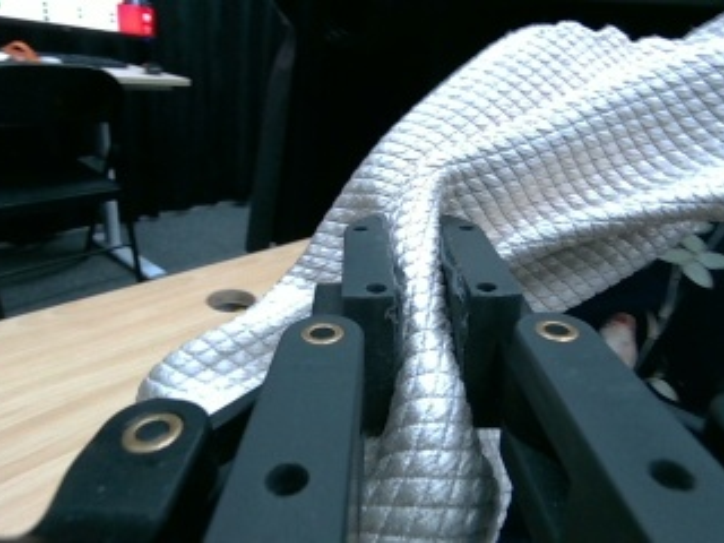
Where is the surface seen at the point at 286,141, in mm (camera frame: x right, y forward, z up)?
(-220, 1441, 380)

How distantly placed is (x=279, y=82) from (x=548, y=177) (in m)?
1.38

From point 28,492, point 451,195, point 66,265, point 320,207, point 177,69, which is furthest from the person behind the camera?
point 177,69

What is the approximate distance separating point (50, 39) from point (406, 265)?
82.64 inches

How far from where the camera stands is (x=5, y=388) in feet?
1.17

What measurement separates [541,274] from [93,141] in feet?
6.49

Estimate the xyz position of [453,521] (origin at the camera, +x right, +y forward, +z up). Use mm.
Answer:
(14, 75, -39)

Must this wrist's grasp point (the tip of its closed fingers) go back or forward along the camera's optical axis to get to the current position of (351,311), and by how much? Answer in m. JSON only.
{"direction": "back", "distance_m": 0.027}

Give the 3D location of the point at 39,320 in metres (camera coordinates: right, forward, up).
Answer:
(-0.284, 0.438, -0.043)

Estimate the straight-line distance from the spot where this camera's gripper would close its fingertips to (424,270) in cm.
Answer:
1.2

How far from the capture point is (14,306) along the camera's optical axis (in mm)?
1561

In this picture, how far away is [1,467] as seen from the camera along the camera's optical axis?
296 mm

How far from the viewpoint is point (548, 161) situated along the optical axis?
0.12 m

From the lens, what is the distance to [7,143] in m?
1.50

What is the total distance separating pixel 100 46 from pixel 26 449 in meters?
1.95

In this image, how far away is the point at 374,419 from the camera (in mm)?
83

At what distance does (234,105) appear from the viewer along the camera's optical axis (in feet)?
7.83

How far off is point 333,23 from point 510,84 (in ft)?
4.38

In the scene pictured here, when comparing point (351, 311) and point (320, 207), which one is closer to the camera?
point (351, 311)

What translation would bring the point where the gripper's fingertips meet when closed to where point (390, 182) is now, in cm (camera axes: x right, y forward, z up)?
(-0.1, 1.6, 1.8)

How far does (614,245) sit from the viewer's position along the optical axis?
11.8 cm

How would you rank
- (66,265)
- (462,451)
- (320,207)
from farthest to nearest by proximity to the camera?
(66,265)
(320,207)
(462,451)

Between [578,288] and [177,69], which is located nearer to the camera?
[578,288]

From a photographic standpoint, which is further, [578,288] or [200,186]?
[200,186]

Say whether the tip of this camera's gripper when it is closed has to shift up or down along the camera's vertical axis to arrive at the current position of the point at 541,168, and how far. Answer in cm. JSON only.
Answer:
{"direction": "up", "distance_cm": 2.1}

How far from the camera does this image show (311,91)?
1.39 meters

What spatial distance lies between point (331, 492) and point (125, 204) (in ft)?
6.29
